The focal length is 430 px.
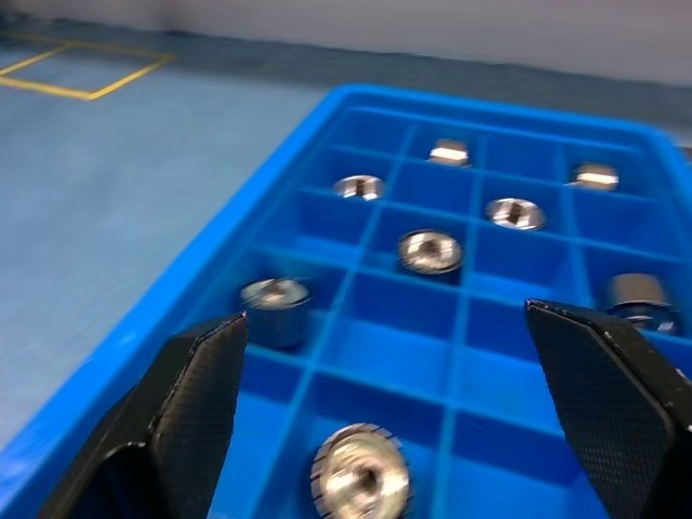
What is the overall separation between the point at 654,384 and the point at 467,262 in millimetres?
153

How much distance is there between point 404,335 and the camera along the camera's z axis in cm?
21.4

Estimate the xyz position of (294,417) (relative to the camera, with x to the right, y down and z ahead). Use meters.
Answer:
(-0.019, 0.055, 0.150)

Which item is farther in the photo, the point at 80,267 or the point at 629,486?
the point at 80,267

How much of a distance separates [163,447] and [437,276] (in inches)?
6.69

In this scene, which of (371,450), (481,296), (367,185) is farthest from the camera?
(367,185)

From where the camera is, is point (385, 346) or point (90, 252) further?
point (90, 252)

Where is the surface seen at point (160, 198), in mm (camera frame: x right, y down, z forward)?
(-162, -55, 365)

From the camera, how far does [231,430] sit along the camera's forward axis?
0.292 feet

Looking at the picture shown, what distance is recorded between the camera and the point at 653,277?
0.650 feet

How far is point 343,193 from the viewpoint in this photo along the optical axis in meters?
0.267

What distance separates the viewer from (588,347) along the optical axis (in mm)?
77

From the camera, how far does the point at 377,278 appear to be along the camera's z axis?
7.93 inches

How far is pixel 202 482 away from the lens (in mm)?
72

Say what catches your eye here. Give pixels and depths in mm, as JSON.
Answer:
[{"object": "roller", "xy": [361, 473], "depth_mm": 147}]

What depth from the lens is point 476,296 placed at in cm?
19.2

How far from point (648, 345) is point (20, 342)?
313mm

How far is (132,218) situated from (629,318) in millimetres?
344
